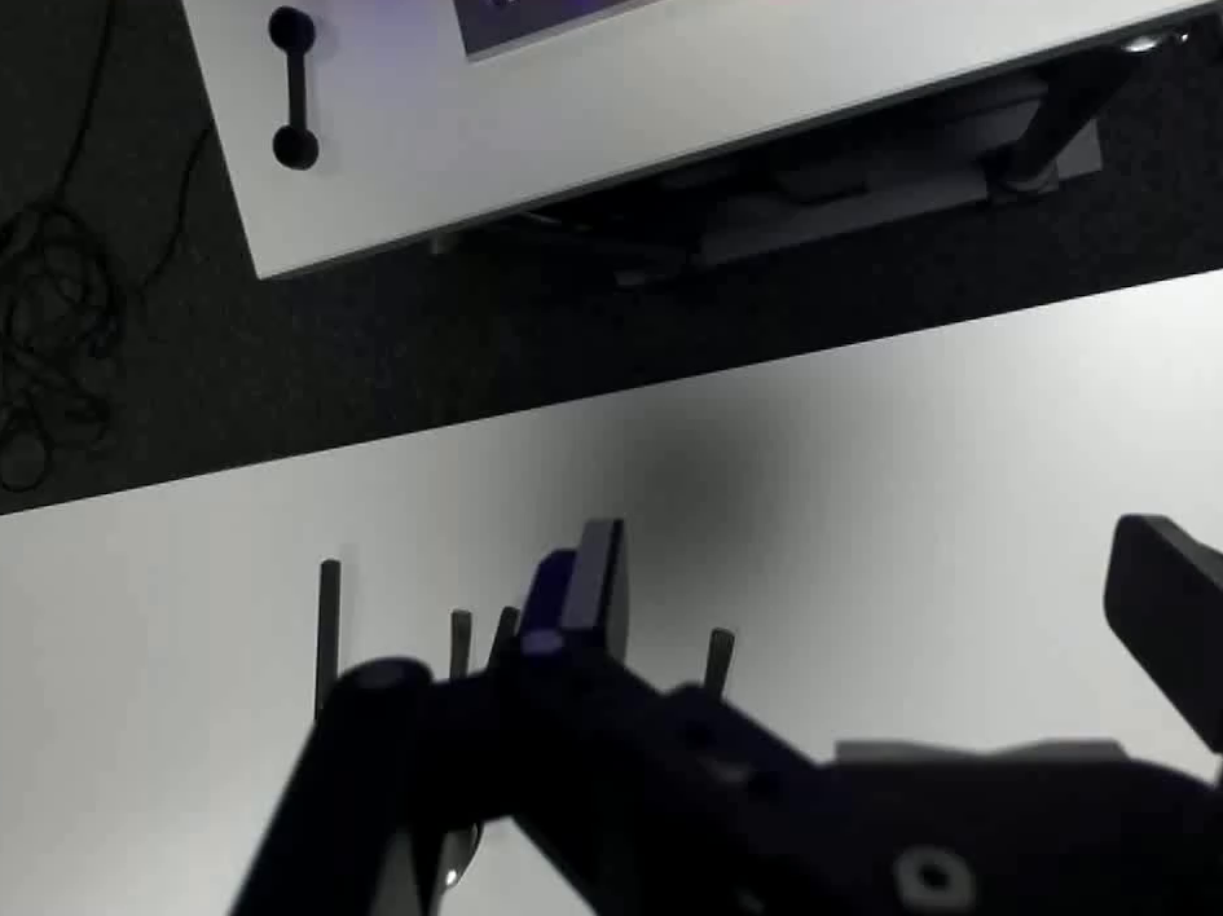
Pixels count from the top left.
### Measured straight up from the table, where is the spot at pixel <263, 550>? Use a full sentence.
Measured up from the table, the spot at pixel <263, 550> is at 0.0 centimeters.

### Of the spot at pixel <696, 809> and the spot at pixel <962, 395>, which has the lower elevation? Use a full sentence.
Of the spot at pixel <696, 809> and the spot at pixel <962, 395>, the spot at pixel <962, 395> is lower.

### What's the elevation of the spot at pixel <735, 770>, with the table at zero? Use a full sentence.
Measured up from the table, the spot at pixel <735, 770> is at 40.7 centimeters.

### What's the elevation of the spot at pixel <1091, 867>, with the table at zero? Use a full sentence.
The spot at pixel <1091, 867> is 40.8 centimeters above the table.

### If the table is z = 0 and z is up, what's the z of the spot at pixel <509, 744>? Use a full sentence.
Measured up from the table, the spot at pixel <509, 744> is at 39.0 centimeters.

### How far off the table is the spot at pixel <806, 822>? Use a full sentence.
Relative to the table, the height of the spot at pixel <806, 822> is 41.3 centimeters.

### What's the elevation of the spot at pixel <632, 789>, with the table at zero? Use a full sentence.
The spot at pixel <632, 789> is 40.6 centimeters above the table.

